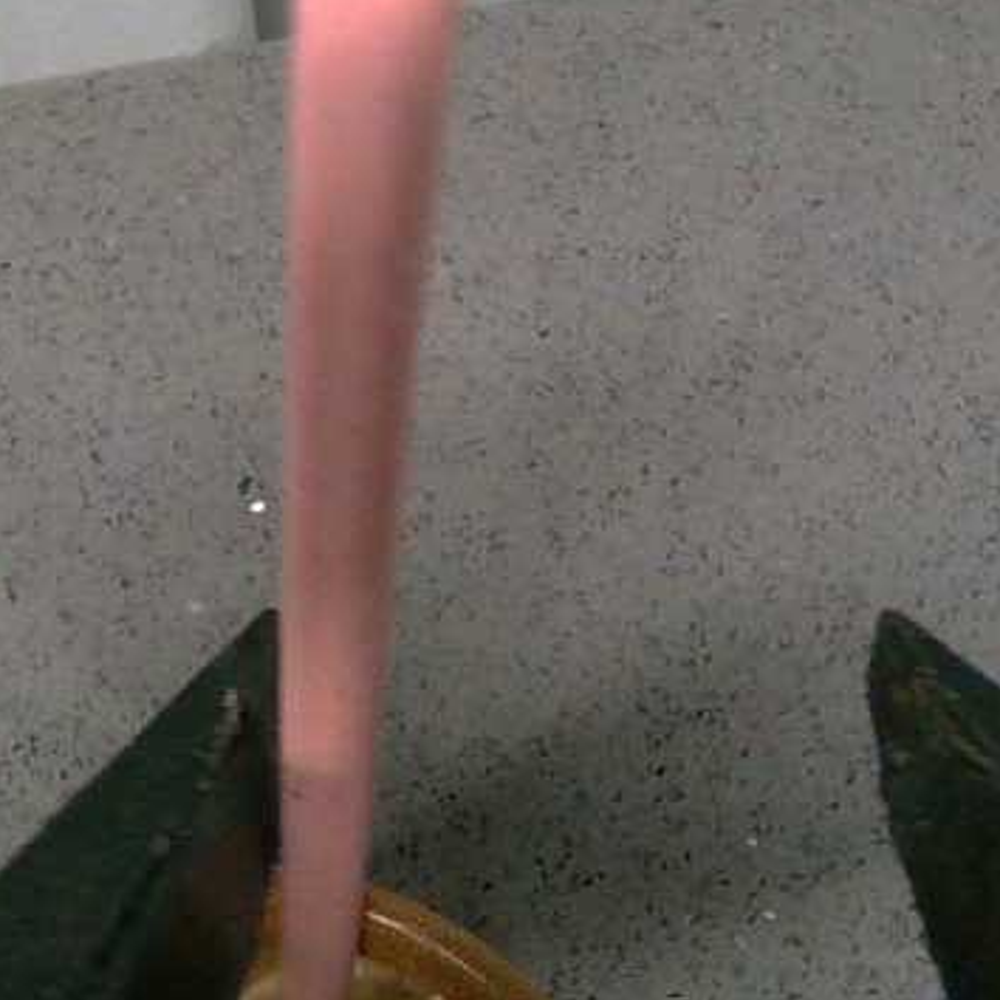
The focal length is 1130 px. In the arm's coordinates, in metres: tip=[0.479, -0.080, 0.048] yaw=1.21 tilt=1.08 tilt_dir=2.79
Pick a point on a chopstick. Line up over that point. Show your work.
Chopstick: at (374, 261)
Going straight down, the gripper lands at: (514, 883)
Gap right in the image ≈ -0.011 m
Gap up in the image ≈ -0.001 m
Image right, in the arm's axes = (cos(yaw), sin(yaw)) = (cos(1.21), sin(1.21)) = (0.353, 0.936)
Image up, in the arm's axes = (-sin(yaw), cos(yaw)) = (-0.936, 0.353)
Move = gap right * image right + gap up * image up = -0.011 * (0.353, 0.936) + (-0.001) * (-0.936, 0.353) = (-0.003, -0.011) m
Target = tip + move = (0.479, -0.080) + (-0.003, -0.011) = (0.476, -0.091) m
Distance to move = sqrt((-0.003)^2 + (-0.011)^2) = 0.011 m
Lined up before moving (within 0.02 m)? 0.011 < 0.02, so yes
